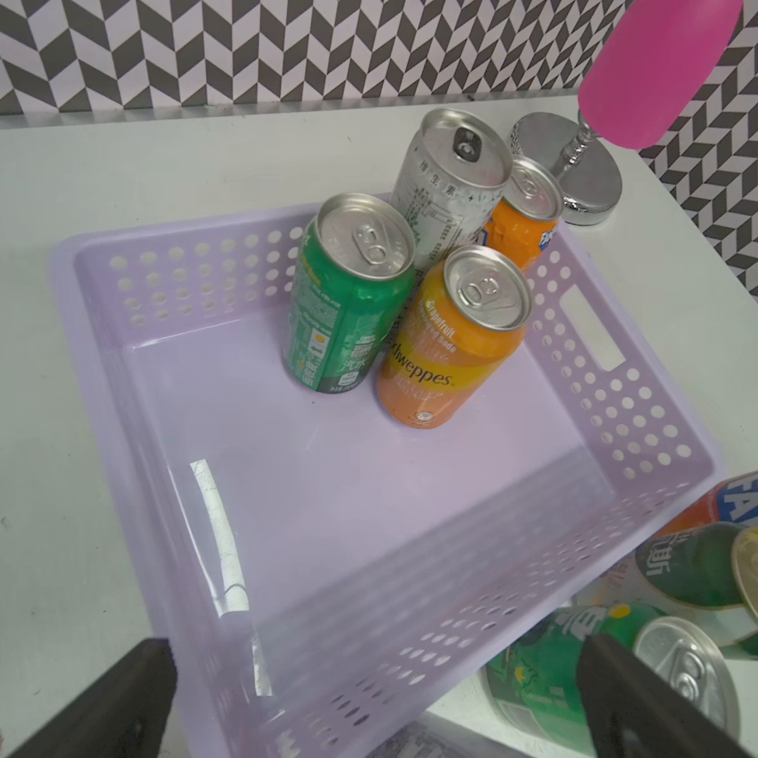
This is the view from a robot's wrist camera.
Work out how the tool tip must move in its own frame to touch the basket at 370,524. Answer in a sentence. Measured from the fingertips in gripper coordinates, the basket at 370,524 lies 0.9 centimeters to the right, 10.7 centimeters down and 15.9 centimeters forward.
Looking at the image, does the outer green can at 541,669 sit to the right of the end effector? Yes
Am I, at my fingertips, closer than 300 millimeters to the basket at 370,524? Yes
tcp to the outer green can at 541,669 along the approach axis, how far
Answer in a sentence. The axial distance from the jaws to the outer green can at 541,669 is 7.6 centimeters.
